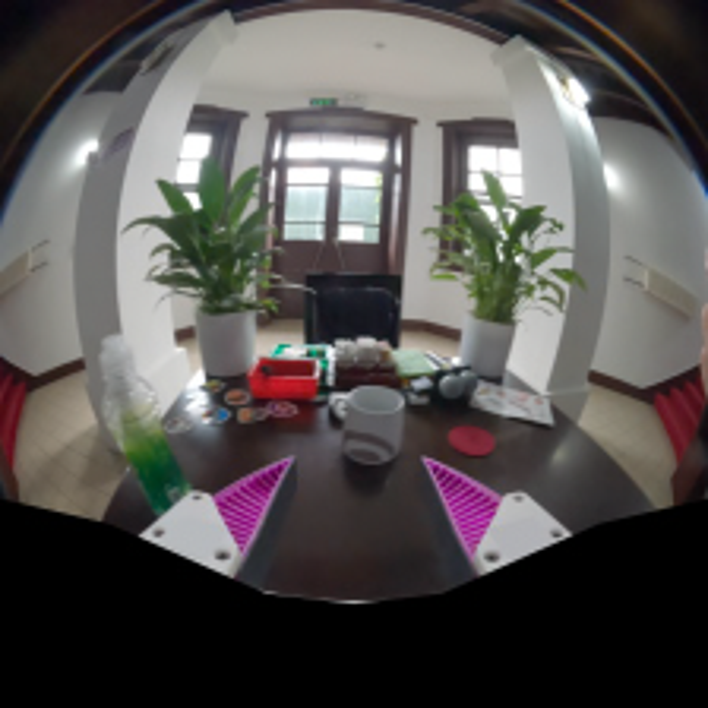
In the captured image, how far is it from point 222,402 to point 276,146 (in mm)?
3560

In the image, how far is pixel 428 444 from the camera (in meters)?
0.417

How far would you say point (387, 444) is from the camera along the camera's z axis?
36.1cm

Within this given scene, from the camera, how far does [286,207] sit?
3.228 m

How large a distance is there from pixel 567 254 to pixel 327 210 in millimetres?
3089

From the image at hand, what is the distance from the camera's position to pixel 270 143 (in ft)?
8.427

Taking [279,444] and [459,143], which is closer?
[279,444]

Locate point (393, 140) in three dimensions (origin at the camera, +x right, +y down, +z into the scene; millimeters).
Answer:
(515, -2884, 2900)

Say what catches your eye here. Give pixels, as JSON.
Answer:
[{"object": "clear cup", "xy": [374, 421]}]

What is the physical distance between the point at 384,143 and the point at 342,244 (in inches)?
63.56

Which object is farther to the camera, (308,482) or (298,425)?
(298,425)

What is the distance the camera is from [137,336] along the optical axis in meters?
1.028

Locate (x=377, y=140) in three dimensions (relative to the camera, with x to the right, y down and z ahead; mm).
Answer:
(300, -2885, 2922)

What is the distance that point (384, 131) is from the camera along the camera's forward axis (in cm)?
279.9

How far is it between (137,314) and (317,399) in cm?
113.7

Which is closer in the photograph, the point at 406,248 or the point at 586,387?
the point at 586,387

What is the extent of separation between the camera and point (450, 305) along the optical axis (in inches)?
132.45

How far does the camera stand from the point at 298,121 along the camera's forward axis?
2572 millimetres
